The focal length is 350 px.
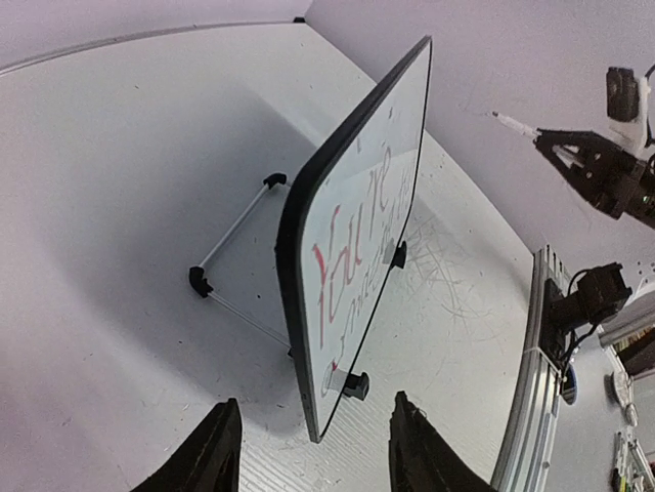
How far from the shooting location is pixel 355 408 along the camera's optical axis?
0.279m

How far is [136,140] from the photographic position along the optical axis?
0.305 meters

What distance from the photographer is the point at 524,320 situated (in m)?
0.495

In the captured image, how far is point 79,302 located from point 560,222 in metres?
0.796

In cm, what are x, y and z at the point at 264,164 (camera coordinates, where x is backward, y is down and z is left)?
(-37.6, -8.3, 6.0)

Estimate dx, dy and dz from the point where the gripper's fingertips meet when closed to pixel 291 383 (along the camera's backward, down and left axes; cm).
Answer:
(-17.0, 6.3, 2.3)

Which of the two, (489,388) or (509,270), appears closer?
(489,388)

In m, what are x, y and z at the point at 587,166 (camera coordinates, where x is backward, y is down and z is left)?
(-0.269, -0.073, -0.266)

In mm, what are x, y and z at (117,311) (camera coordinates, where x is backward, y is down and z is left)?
(-223, 52, 148)

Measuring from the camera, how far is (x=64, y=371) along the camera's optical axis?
18.1 centimetres

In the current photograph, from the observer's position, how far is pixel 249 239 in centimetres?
31.6

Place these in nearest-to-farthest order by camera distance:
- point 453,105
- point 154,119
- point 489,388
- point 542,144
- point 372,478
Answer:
point 372,478 < point 542,144 < point 154,119 < point 489,388 < point 453,105

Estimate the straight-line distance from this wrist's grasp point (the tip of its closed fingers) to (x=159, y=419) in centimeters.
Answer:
16.8

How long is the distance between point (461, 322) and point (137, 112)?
17.82 inches

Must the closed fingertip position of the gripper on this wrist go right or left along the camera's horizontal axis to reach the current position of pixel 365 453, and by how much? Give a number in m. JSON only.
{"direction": "right", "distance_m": 0.040}

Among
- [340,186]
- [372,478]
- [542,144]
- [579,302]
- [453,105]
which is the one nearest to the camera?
[340,186]

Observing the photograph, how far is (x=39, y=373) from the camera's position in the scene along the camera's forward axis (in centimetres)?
17.0

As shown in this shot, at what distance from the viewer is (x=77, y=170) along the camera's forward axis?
10.07 inches

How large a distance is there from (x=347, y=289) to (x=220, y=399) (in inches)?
5.48

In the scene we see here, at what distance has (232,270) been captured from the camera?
0.955ft

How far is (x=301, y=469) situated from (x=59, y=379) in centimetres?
18.8

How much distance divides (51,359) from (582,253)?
86.7cm

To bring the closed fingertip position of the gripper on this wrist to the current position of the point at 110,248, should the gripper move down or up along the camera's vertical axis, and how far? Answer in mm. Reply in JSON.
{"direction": "up", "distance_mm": 45}

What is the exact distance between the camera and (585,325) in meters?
0.505

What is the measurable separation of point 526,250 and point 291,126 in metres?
0.535

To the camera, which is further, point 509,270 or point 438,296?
point 509,270

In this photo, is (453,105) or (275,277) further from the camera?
(453,105)
